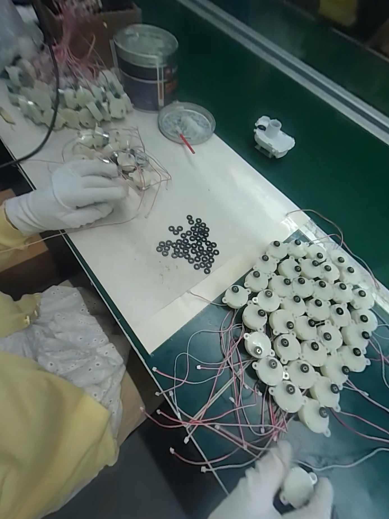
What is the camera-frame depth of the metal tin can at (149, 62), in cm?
45.2
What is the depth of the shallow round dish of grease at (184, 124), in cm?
46.3
